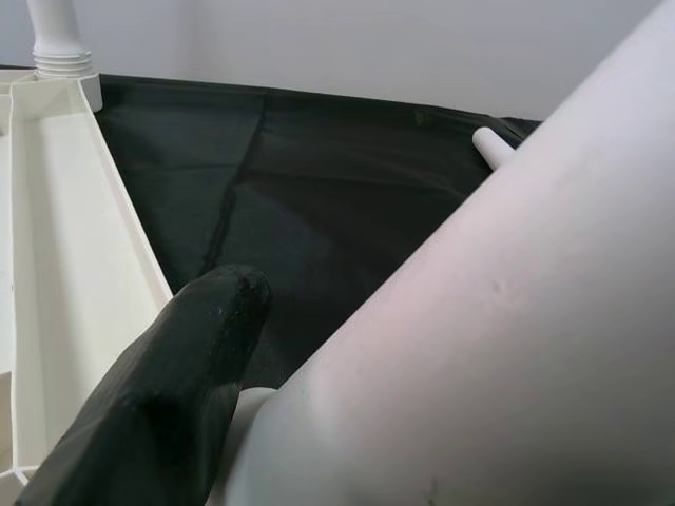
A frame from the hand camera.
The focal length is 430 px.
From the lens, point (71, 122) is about 408 millimetres away.
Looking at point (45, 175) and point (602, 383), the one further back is point (45, 175).
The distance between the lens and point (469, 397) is 64 millimetres.
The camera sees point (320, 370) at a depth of 65 millimetres.
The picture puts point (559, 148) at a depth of 56 millimetres.
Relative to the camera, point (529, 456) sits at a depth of 63 millimetres.
